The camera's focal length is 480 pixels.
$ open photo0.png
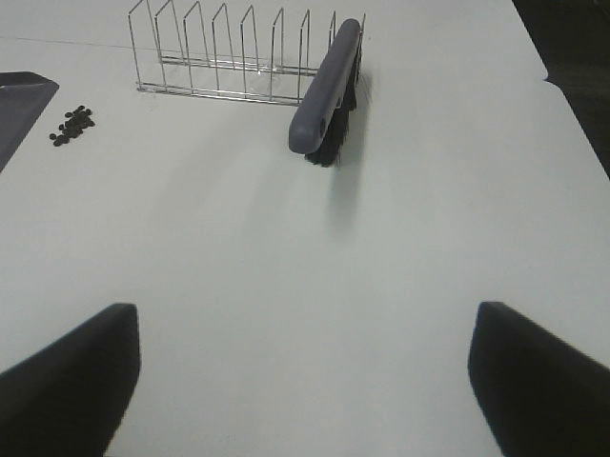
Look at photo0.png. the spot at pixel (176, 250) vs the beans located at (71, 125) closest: the spot at pixel (176, 250)
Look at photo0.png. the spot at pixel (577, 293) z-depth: 45 cm
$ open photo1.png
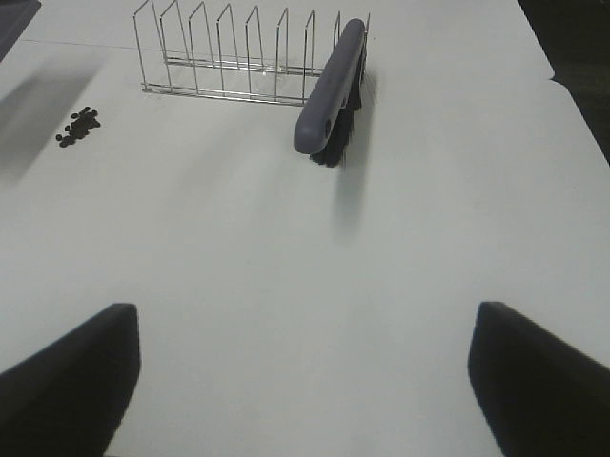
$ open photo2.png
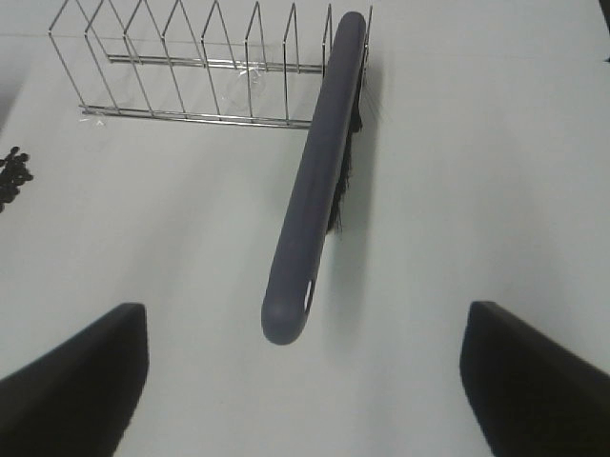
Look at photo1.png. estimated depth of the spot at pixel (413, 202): 52 cm
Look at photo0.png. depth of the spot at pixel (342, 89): 49 cm
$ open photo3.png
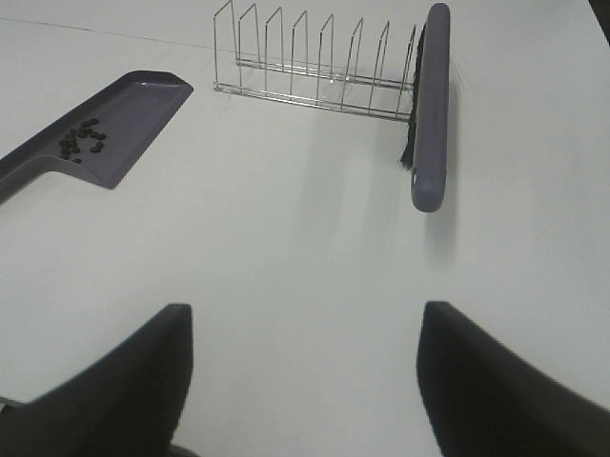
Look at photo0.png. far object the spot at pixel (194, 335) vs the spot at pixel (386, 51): the spot at pixel (386, 51)
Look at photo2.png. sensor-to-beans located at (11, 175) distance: 48 cm
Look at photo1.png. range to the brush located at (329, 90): 44 cm
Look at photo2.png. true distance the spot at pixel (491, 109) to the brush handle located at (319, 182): 28 cm
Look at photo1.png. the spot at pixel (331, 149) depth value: 57 cm
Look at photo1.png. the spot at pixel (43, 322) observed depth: 41 cm
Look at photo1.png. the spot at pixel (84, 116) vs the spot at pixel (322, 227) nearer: the spot at pixel (322, 227)
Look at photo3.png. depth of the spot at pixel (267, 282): 45 cm
